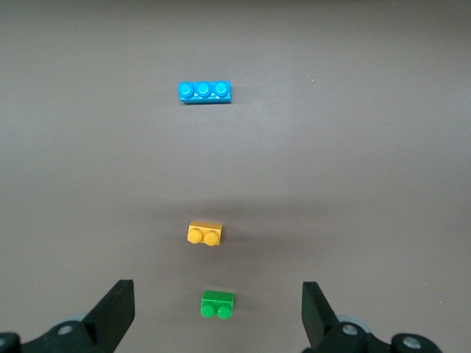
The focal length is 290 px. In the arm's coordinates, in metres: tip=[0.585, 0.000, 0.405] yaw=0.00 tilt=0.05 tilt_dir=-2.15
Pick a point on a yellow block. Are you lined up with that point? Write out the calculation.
Yellow block: at (204, 234)
Spot straight below the gripper: (238, 184)
Gap right in the image ≈ -0.065 m
Gap up in the image ≈ -0.090 m
Image right, in the arm's axes = (cos(yaw), sin(yaw)) = (cos(0.00), sin(0.00)) = (1.000, 0.000)
Image up, in the arm's axes = (-sin(yaw), cos(yaw)) = (0.000, 1.000)
Move = gap right × image right + gap up × image up = -0.065 × (1.000, 0.000) + (-0.090) × (0.000, 1.000) = (-0.065, -0.090) m
Goal = tip + move = (0.585, 0.000) + (-0.065, -0.090) = (0.520, -0.090) m
Length of the move = √((-0.065)² + (-0.090)²) = 0.111 m
Lined up (within 0.02 m)? 0.111 ≥ 0.02, so no
